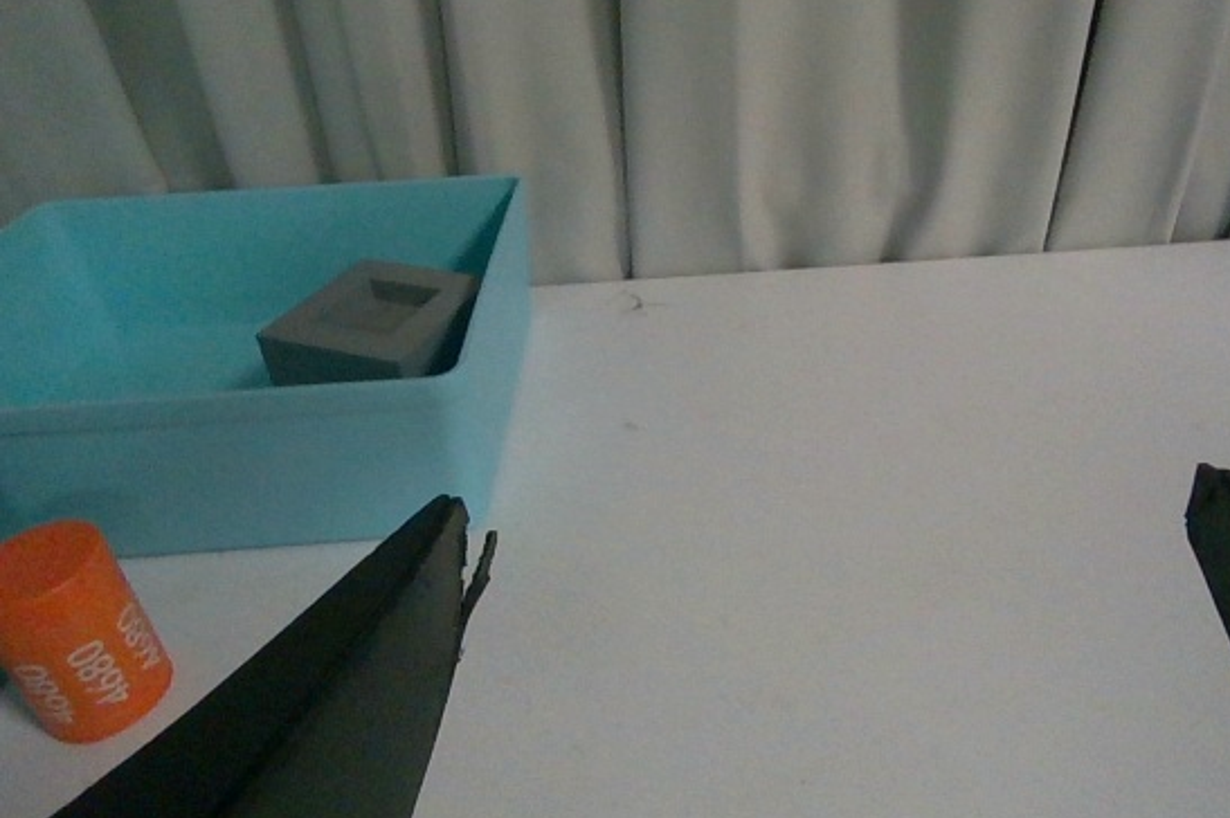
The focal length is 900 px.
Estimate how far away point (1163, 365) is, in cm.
57.0
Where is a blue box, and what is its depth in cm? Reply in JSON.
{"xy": [106, 291], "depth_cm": 61.5}
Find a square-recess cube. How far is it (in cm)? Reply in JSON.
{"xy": [387, 320], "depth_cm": 49.6}
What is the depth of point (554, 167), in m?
0.623
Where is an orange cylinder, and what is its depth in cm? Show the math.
Location: (82, 652)
Edges: (16, 535), (122, 728)
Size in the image = sqrt((122 - 16)^2 + (728 - 535)^2) = 220 px
True size: about 9.1 cm
Distance = focal length * true size / size in the image = 900 * 9.1 / 220 = 37.2 cm
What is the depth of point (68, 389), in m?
0.574
